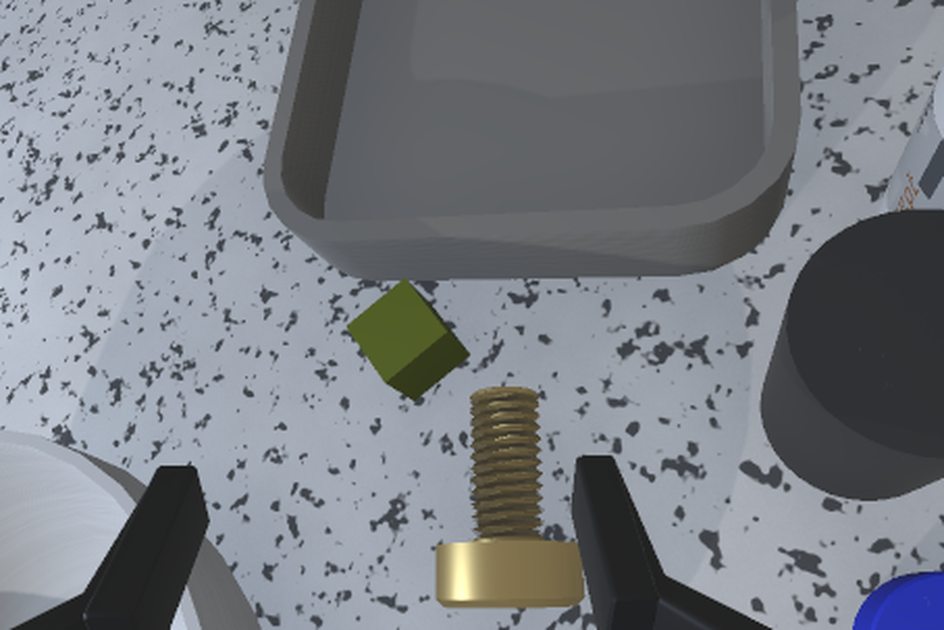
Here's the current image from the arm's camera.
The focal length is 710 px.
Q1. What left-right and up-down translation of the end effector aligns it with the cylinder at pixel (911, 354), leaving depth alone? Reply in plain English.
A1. To face the cylinder at pixel (911, 354) head-on, the hand should translate 3.7 inches to the right and 0.8 inches up.

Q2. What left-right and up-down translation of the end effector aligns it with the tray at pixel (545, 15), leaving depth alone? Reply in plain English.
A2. To face the tray at pixel (545, 15) head-on, the hand should translate 1.9 inches to the right and 2.2 inches up.

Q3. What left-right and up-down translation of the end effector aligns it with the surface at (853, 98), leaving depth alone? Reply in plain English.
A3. To face the surface at (853, 98) head-on, the hand should translate 5.4 inches to the right and 1.5 inches up.

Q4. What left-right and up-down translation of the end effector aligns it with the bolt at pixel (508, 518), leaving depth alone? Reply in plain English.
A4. To face the bolt at pixel (508, 518) head-on, the hand should translate 1.0 inches to the right and 1.9 inches down.

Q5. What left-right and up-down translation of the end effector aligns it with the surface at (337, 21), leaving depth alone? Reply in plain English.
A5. To face the surface at (337, 21) head-on, the hand should translate 1.1 inches to the left and 2.0 inches up.

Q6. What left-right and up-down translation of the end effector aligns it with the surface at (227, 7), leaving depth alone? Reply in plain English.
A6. To face the surface at (227, 7) head-on, the hand should translate 3.3 inches to the left and 2.0 inches up.

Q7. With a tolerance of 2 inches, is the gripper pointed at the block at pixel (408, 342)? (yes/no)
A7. Yes

